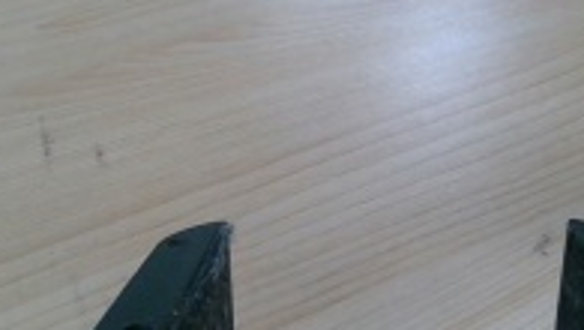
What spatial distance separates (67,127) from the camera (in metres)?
0.298

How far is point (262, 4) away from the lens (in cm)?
36.3

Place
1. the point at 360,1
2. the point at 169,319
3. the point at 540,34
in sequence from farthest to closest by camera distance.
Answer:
the point at 360,1
the point at 540,34
the point at 169,319

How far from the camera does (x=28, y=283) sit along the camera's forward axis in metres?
0.235

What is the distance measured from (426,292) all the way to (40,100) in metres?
0.204

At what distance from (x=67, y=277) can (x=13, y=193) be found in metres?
0.055

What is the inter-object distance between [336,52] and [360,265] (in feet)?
0.435

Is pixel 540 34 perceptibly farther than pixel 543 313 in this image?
Yes

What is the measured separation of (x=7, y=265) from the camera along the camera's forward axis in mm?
242

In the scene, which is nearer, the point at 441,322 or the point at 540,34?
the point at 441,322

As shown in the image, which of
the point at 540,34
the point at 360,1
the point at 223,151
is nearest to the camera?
the point at 223,151

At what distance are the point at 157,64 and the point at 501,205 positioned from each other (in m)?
0.181

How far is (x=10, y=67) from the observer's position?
0.338 metres

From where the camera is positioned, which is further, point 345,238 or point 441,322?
point 345,238

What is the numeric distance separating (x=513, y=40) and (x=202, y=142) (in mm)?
160

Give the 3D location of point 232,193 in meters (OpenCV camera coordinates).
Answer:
(-0.023, 0.012, 0.259)

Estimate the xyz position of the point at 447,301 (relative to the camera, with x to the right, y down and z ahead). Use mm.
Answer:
(52, 46, 212)

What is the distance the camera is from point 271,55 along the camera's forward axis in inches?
12.90

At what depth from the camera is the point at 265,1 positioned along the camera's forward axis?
0.365 m

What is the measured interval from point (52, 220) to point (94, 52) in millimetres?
115

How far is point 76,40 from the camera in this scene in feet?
1.155

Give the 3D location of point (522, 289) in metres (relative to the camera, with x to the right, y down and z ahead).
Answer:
(0.078, 0.042, 0.213)

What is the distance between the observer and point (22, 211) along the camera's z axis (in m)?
0.261
